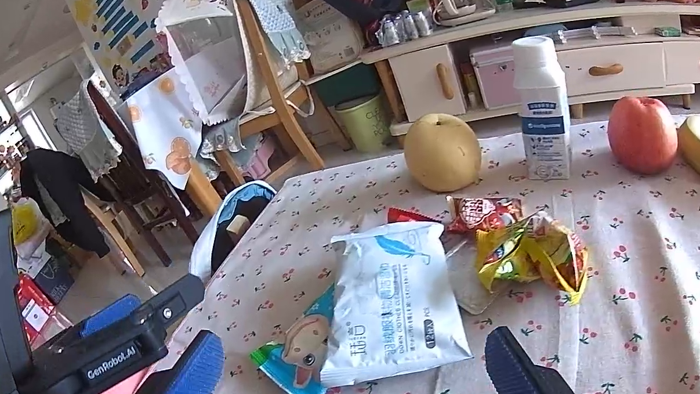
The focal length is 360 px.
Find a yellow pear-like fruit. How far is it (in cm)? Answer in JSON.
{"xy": [440, 144], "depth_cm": 33.1}
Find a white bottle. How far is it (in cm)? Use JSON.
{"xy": [540, 84], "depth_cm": 26.0}
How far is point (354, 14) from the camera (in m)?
1.26
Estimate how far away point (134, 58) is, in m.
1.91
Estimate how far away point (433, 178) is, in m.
0.35
